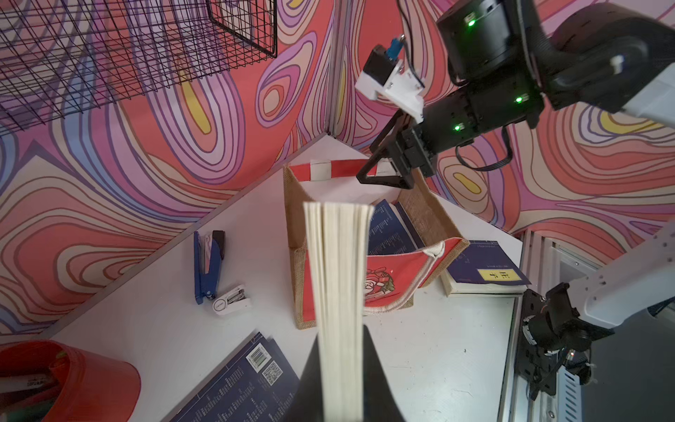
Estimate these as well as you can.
Give the 3D distance separating the red pen cup near 73,380 and the blue stapler near 207,263. Roughly is fine.
=> 10 inches
Can you tell if the blue stapler near 207,263 is more than 30 inches away from the camera? True or false?
=> false
Is the red pen cup near 73,380 nearer the camera than pixel 411,344, or is it the reverse?
=> the red pen cup near 73,380
the depth at pixel 537,215? Roughly is fine.
=> 27 inches
i need the depth for pixel 282,92
Roughly is fine.
=> 26 inches
How far away does pixel 198,47 sit from the point where this was shot? Roughly is fine.
=> 17 inches
